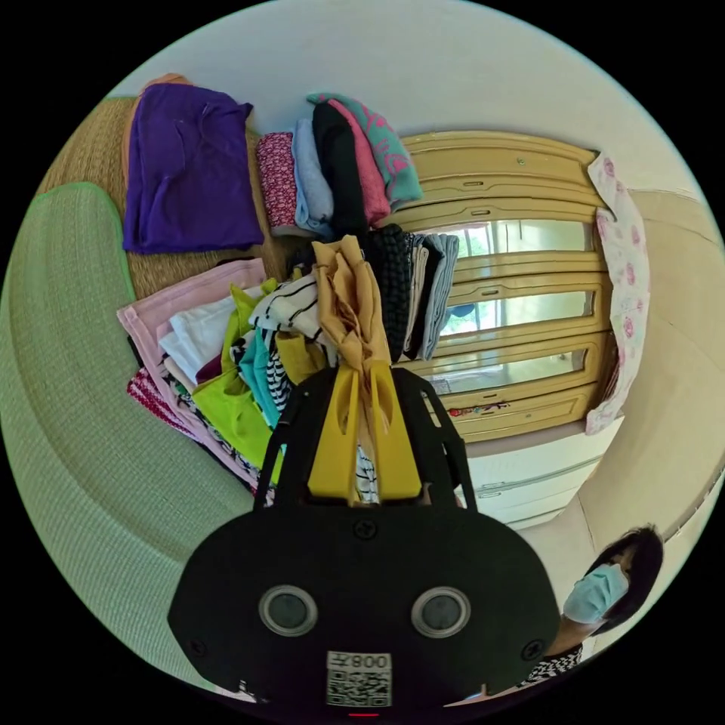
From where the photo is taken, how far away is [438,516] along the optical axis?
4.8 centimetres

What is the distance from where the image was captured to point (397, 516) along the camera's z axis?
0.161 ft

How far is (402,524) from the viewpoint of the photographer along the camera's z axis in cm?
4.7

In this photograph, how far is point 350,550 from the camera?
0.042m

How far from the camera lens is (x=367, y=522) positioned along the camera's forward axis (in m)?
0.048

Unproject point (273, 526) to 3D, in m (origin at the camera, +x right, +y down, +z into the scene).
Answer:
(-0.025, 0.042, 0.046)

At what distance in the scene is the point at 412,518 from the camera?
48 millimetres

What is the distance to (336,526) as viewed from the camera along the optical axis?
0.047m

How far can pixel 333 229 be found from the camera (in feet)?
2.034

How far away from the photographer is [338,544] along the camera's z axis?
0.140 ft
